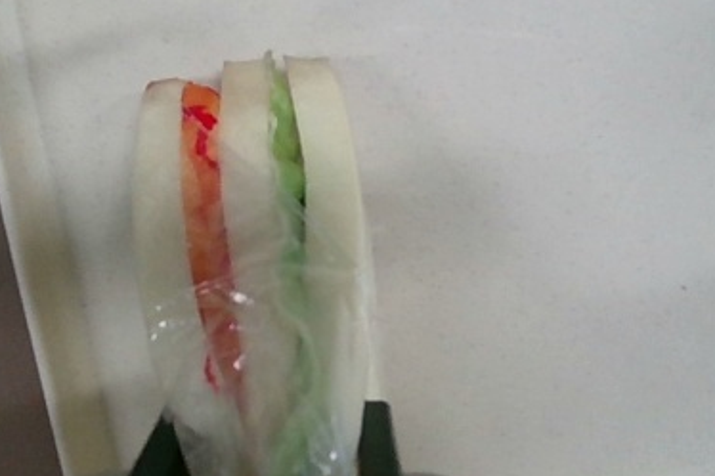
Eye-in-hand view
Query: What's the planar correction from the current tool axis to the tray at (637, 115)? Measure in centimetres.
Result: right 9.2 centimetres / up 6.9 centimetres
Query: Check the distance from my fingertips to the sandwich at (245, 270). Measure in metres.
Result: around 0.047 metres
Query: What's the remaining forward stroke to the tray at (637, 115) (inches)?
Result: around 1.7 inches
